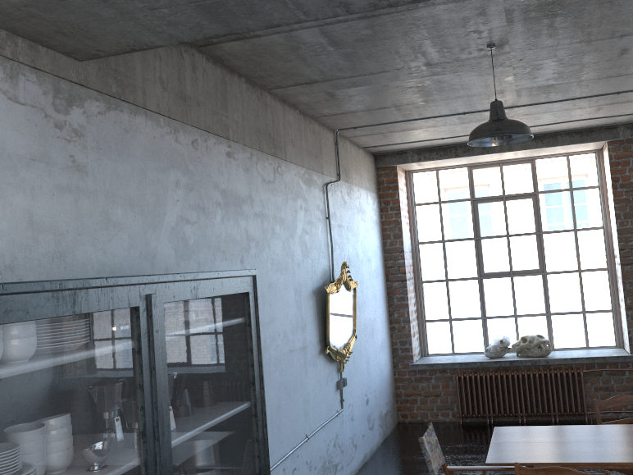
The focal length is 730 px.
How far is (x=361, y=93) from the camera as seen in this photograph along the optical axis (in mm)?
6857

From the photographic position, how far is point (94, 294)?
2718mm

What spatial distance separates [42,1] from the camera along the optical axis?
293 centimetres

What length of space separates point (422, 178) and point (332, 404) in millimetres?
4828

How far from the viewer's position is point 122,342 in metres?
2.91

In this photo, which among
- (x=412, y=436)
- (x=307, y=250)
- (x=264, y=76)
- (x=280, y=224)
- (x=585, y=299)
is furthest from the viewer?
(x=585, y=299)

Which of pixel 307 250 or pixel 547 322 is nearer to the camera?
pixel 307 250

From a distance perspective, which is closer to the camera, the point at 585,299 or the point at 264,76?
the point at 264,76

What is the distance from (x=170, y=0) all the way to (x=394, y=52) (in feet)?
9.42

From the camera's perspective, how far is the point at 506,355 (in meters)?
10.5

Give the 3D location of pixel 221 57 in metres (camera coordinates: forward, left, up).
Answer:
(5.41, 0.71, 1.34)

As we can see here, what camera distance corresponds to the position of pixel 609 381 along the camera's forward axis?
971 cm

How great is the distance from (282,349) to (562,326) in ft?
19.3

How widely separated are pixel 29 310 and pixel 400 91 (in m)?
5.09

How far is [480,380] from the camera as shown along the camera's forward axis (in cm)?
1014

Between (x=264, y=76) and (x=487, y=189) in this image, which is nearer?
(x=264, y=76)

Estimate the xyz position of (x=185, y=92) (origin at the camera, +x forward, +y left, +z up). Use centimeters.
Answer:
(489, 88, 98)

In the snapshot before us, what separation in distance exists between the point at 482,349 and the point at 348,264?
3452mm

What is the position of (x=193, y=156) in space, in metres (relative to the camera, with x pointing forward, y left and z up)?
(4.92, 0.83, 0.55)

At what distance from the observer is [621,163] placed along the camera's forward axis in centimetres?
970

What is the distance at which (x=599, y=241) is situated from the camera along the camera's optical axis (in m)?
10.5

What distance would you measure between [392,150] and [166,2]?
24.9 feet

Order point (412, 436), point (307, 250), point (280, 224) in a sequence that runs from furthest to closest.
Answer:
point (412, 436), point (307, 250), point (280, 224)
